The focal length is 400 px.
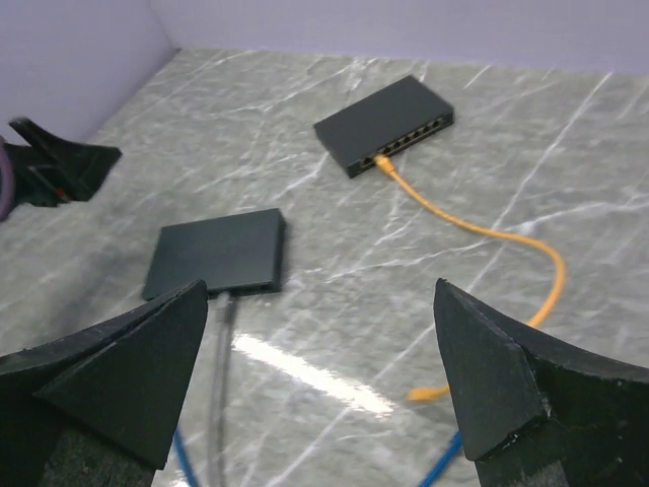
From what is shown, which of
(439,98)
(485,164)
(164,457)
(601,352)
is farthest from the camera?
(439,98)

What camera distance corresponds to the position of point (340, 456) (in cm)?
33.0

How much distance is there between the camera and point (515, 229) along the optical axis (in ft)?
1.35

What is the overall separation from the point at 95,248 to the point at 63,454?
0.55 m

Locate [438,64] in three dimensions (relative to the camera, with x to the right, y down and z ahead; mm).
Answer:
(160, -267, 598)

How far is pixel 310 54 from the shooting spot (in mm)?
700

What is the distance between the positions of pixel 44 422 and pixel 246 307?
14.60 inches

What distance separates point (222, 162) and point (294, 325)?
29.5 cm

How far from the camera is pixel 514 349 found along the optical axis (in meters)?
0.08

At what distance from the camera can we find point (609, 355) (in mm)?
325

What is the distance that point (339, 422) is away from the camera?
0.34m

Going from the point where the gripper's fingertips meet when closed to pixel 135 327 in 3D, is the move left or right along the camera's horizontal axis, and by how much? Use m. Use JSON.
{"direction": "left", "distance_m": 0.043}

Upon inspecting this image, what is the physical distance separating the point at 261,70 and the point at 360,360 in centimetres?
55.6

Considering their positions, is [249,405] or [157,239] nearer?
[249,405]

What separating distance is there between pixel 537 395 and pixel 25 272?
669 millimetres

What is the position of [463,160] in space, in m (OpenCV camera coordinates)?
(0.159, -0.097, 0.480)

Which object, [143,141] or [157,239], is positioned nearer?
[157,239]

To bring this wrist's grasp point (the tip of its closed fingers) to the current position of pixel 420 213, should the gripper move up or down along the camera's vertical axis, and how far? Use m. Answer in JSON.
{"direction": "up", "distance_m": 0.050}

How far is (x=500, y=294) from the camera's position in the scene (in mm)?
376

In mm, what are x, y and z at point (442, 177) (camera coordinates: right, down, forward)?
(131, -77, 473)

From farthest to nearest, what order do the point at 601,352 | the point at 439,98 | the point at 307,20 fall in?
the point at 307,20, the point at 439,98, the point at 601,352

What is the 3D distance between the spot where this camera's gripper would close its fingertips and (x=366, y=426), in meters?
0.24

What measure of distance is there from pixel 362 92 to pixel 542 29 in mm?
247

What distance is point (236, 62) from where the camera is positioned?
0.75m

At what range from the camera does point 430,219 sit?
443mm

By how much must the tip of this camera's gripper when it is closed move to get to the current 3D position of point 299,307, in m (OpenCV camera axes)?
(-0.029, 0.051, 0.269)
